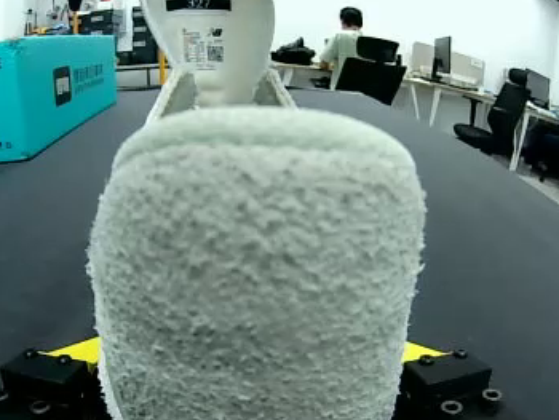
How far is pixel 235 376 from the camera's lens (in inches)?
1.91

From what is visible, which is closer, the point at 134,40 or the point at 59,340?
the point at 59,340

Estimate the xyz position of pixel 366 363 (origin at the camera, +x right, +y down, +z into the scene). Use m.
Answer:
(0.016, 0.027, 0.054)

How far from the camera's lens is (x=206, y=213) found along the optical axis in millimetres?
42

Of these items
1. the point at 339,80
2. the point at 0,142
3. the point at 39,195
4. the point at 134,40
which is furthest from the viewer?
the point at 134,40

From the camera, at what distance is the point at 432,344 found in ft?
0.505

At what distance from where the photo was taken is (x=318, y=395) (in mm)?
52

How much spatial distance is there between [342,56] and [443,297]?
2311 mm

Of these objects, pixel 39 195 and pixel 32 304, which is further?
pixel 39 195

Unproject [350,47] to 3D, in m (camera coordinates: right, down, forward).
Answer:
(0.514, -1.125, 2.123)

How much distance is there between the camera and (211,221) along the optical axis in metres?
0.042

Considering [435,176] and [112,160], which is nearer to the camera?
[112,160]

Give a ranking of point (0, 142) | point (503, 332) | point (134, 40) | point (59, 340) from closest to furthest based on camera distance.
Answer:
1. point (59, 340)
2. point (503, 332)
3. point (0, 142)
4. point (134, 40)

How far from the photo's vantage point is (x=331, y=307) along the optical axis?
1.88 inches

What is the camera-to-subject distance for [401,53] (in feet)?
10.073

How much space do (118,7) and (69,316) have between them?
326.7 cm

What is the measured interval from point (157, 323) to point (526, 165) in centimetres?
471.9

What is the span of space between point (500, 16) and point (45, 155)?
180.65 inches

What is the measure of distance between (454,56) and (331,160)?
4.037 metres

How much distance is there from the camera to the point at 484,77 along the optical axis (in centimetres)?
328.5

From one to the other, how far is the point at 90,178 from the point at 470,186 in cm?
43.1

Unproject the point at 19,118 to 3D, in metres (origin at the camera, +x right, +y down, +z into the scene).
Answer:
(-0.308, -0.111, 0.306)

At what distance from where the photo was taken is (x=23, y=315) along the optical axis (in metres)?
0.136
